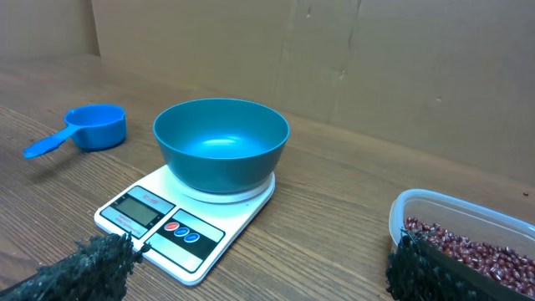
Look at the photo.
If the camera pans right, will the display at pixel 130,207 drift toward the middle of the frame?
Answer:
no
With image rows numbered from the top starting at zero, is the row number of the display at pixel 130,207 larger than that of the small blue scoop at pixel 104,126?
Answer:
yes
